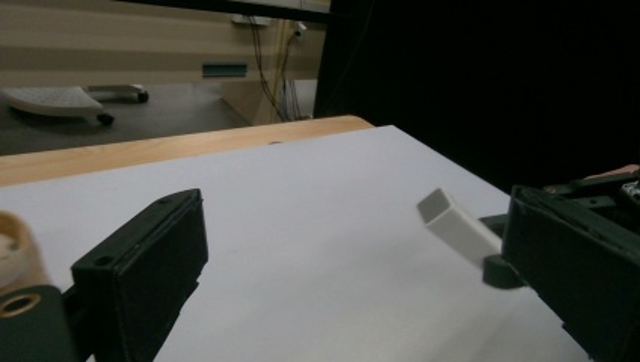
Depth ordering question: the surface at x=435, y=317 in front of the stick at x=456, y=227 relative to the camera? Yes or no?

No

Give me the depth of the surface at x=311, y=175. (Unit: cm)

Approx. 44.7 centimeters

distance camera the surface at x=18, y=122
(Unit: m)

Approx. 1.449 meters

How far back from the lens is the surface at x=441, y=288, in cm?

Approx. 32.3 centimeters

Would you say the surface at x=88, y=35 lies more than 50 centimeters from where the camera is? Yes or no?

Yes

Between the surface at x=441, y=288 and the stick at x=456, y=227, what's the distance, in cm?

Approx. 15.4 centimeters

